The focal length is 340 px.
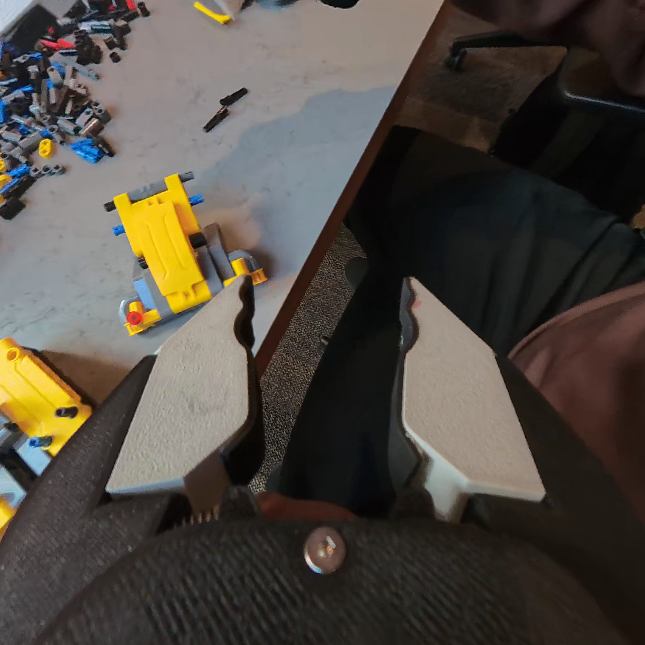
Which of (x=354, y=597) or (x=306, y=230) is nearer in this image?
(x=354, y=597)

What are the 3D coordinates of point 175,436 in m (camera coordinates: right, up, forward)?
(-0.030, -0.023, 0.071)

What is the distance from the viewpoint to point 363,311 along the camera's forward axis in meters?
0.341

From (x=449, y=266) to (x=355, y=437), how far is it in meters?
0.177

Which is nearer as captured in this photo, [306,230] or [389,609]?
[389,609]

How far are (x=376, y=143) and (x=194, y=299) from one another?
17.8 cm

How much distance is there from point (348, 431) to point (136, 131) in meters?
0.300

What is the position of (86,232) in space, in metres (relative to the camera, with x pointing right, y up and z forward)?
(-0.162, 0.062, 0.236)

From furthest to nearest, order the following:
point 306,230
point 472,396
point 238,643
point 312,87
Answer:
1. point 312,87
2. point 306,230
3. point 472,396
4. point 238,643

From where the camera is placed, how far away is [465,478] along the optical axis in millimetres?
63

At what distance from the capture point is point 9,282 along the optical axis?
230 millimetres

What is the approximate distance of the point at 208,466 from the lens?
0.066 m

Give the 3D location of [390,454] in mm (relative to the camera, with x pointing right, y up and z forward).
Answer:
(16, -30, 80)

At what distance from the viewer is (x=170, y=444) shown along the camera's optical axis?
7.0 cm

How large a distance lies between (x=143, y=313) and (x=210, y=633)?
0.187 m

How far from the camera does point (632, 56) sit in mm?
163

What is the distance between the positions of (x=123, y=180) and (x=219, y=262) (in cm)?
11.3

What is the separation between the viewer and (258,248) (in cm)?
22.3

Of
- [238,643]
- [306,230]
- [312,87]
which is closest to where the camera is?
[238,643]

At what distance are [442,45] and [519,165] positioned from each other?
0.761 meters

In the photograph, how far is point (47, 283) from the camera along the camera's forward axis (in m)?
0.227

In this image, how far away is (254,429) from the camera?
7.4 centimetres
